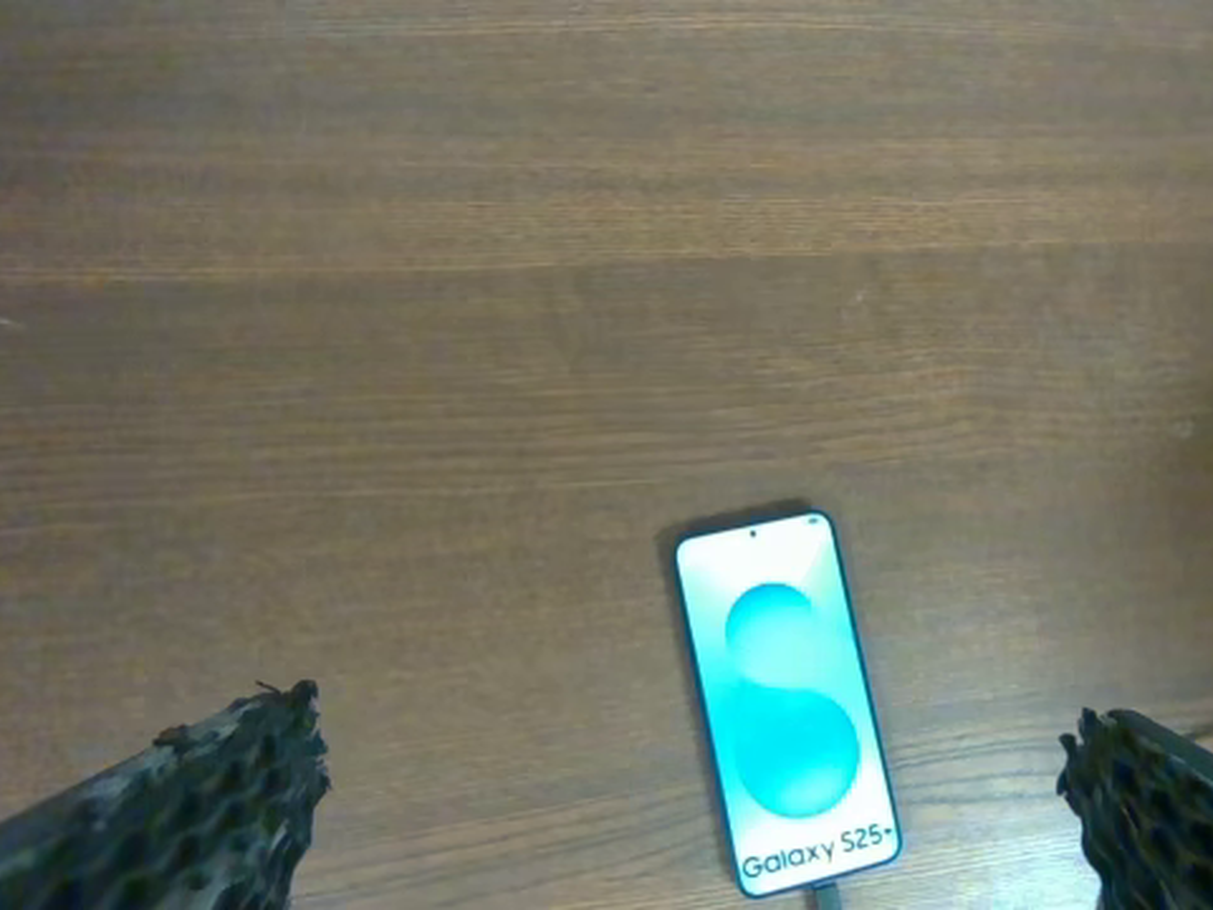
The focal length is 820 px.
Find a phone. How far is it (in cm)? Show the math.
Position in the image: (802, 772)
Edge pixels: (707, 719), (868, 686)
Apparent size = sqrt((868 - 707)^2 + (719 - 686)^2) = 164 px
Physical size: about 7.4 cm
Distance from the camera = focal length * physical size / apparent size = 820 * 7.4 / 164 = 37.0 cm
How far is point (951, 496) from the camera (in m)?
0.399
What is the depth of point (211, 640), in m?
0.338
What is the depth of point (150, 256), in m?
0.357
